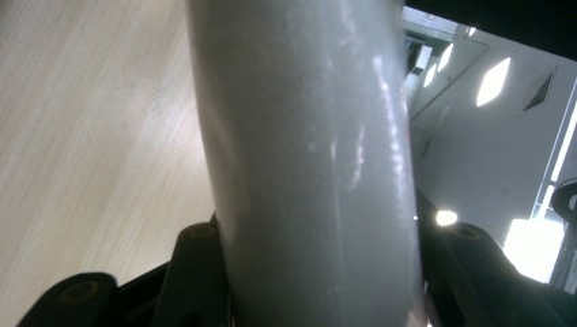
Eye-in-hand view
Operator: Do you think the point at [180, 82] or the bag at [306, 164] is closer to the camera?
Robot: the bag at [306, 164]
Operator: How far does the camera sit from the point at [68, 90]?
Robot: 16.4 centimetres
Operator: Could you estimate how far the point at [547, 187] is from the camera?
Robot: 220.9 centimetres
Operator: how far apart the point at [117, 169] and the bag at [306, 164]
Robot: 21.6 centimetres
